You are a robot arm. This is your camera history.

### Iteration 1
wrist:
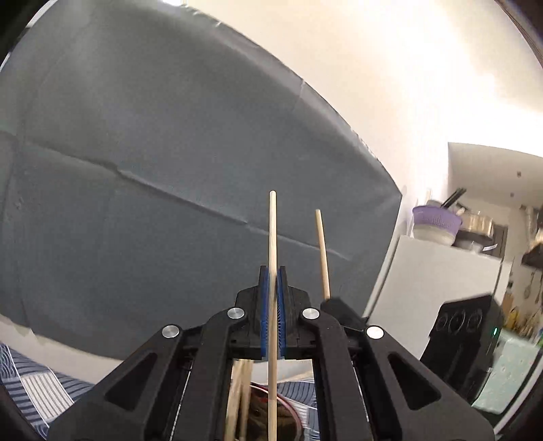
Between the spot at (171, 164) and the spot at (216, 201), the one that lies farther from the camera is the spot at (216, 201).

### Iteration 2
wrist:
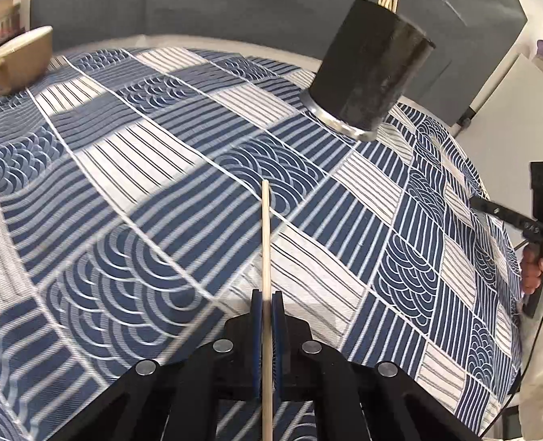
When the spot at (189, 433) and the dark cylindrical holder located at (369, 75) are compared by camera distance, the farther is the dark cylindrical holder located at (369, 75).
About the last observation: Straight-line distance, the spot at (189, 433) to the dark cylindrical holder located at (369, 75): 12.0 in.
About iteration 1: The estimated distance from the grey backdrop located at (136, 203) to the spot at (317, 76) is 16.4 in.

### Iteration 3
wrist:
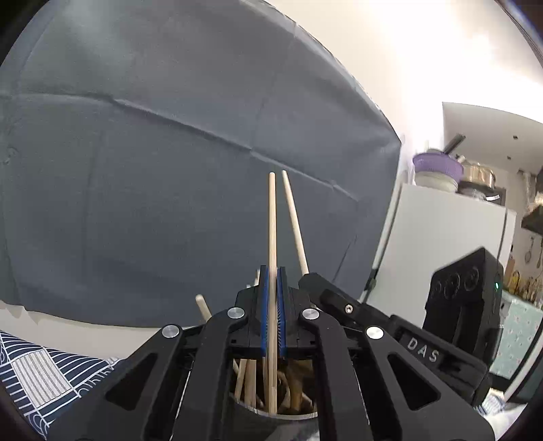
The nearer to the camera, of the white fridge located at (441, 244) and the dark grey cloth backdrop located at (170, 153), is the dark grey cloth backdrop.
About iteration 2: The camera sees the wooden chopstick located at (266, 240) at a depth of 6.0 in.

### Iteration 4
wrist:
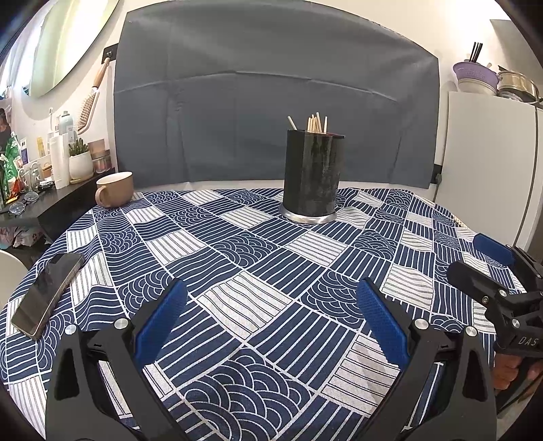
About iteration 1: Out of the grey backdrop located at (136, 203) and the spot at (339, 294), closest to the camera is the grey backdrop located at (136, 203).
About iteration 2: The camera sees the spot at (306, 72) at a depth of 14.3 in.
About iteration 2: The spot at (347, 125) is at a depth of 10.8 in.
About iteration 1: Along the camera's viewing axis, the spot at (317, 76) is 14.2 in out.
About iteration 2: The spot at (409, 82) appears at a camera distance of 9.1 in.
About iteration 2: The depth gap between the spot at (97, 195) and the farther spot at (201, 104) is 3.5 in.
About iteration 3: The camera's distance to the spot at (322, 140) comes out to 15.2 in.
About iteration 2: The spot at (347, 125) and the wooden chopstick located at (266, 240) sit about 7.9 in from each other.
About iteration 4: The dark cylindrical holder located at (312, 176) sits 13.8 in from the camera.
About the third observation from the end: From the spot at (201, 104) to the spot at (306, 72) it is 9.3 in.
